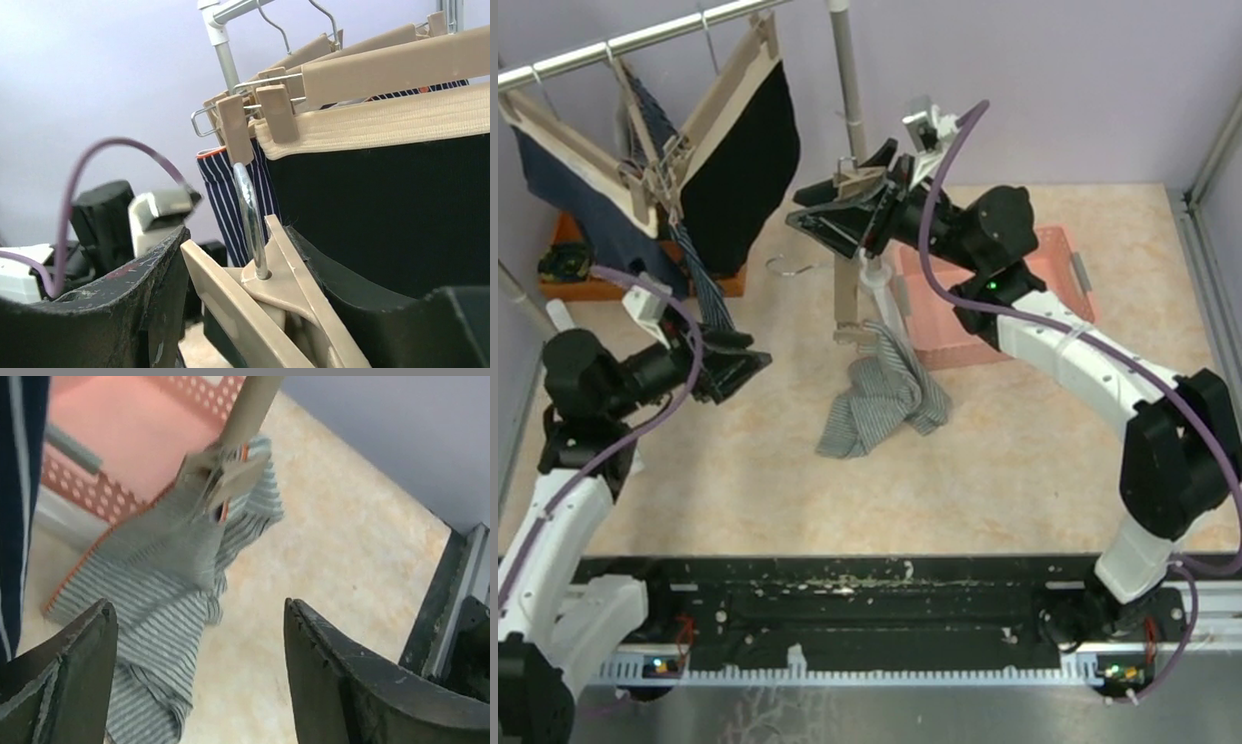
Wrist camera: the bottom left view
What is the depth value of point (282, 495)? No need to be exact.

The camera is 0.65 meters from point (282, 495).

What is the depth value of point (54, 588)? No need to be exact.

The camera is 0.41 meters from point (54, 588).

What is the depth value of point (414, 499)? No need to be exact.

The camera is 0.81 meters from point (414, 499).

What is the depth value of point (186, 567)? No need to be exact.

The camera is 0.36 meters from point (186, 567).

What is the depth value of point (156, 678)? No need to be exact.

The camera is 0.38 meters from point (156, 678).

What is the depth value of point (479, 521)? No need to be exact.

The camera is 0.85 meters from point (479, 521).

